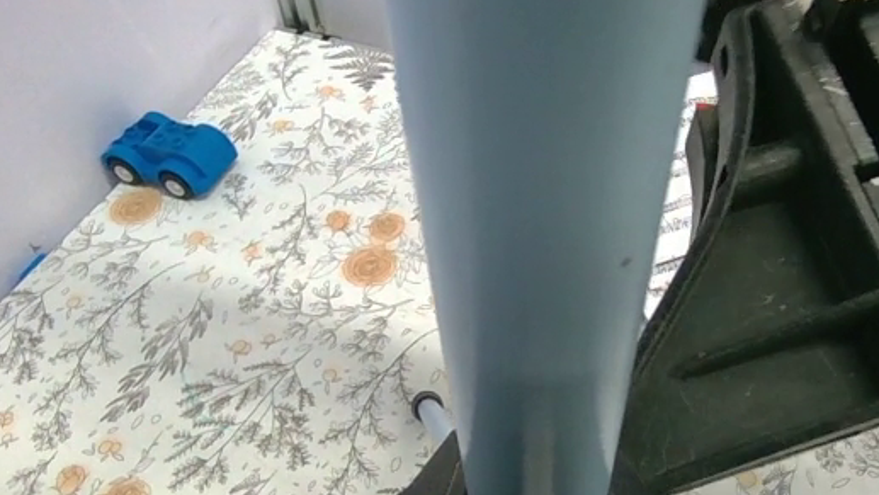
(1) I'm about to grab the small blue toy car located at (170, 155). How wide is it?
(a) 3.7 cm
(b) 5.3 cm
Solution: b
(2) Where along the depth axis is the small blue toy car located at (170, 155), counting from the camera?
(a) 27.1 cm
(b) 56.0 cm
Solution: b
